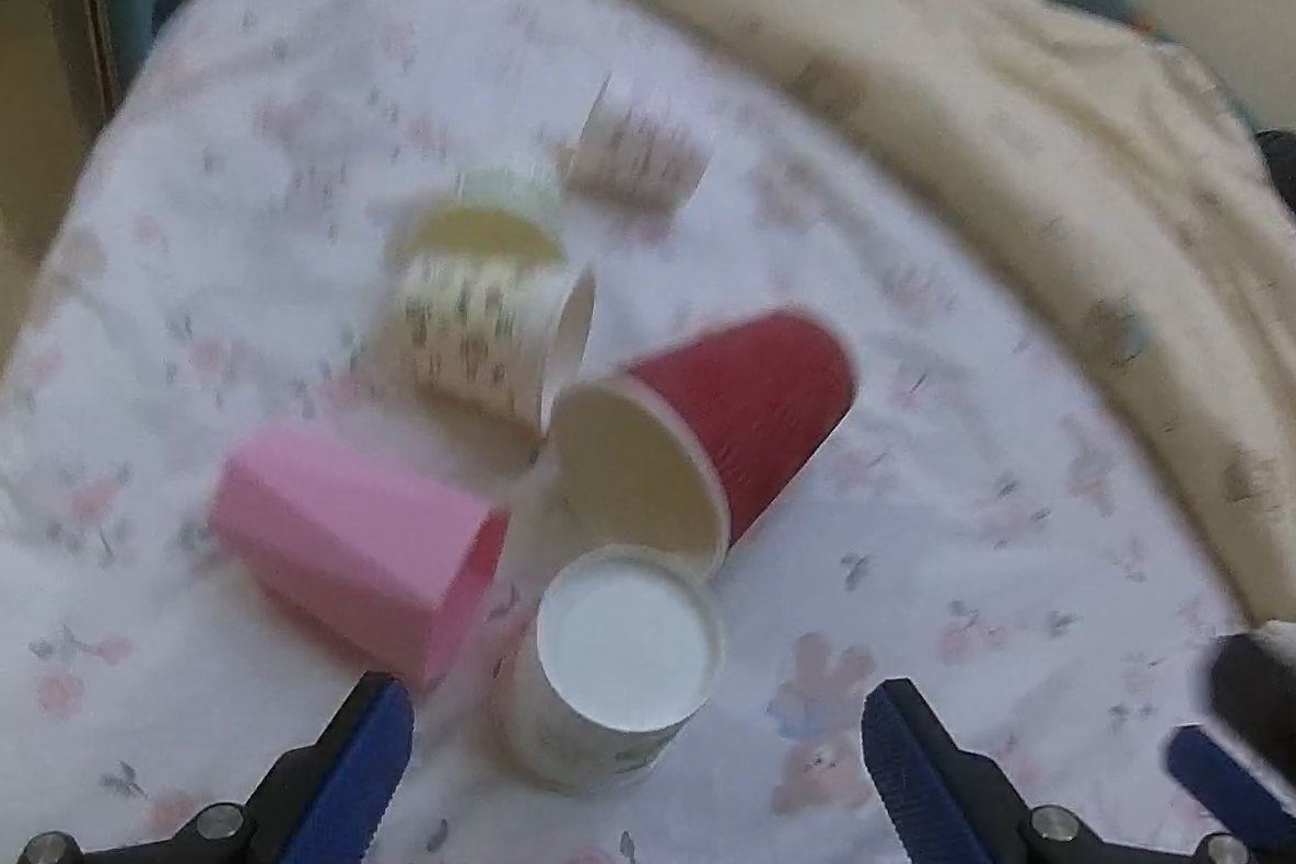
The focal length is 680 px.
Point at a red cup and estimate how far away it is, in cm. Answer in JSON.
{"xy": [682, 448], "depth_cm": 21.2}
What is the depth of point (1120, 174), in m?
0.477
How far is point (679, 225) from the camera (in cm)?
38.2
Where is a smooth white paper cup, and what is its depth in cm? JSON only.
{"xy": [616, 665], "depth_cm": 17.7}
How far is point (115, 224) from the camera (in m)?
0.259
